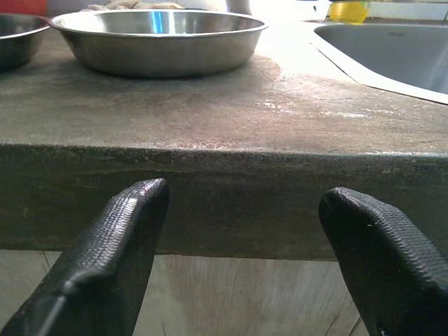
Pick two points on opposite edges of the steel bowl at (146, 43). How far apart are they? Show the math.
Actual size ≈ 14.1 cm
Opposite edges: (68, 43), (256, 43)
Size in the image = 256 − 68 = 188 px
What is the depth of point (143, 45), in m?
0.179
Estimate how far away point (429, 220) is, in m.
0.149
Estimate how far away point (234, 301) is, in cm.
23.3
